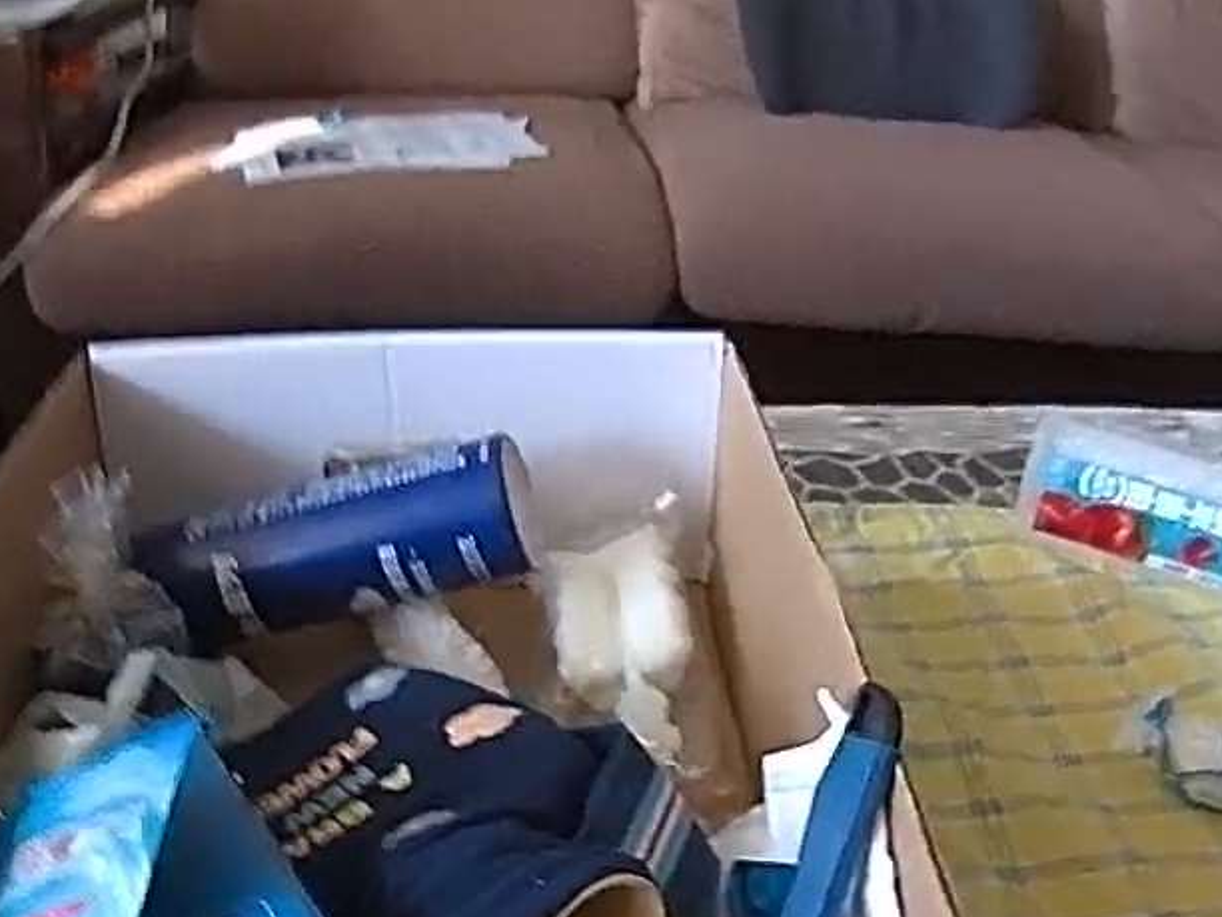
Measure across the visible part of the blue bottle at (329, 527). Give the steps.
Real size ≈ 4.6 cm
Endpoints: (318, 481), (351, 613)
Size in pixels = sqrt((351 - 318)^2 + (613 - 481)^2) = 136 px
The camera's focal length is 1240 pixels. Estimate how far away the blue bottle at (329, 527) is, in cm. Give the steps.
Depth = focal length * real size / size in pixels = 1240 * 4.6 / 136 = 41.9 cm
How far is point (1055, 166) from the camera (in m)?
1.245
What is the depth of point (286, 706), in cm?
38.9
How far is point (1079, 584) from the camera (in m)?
0.527
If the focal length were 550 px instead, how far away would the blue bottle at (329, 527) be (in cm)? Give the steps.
Depth = focal length * real size / size in pixels = 550 * 4.6 / 136 = 18.6 cm
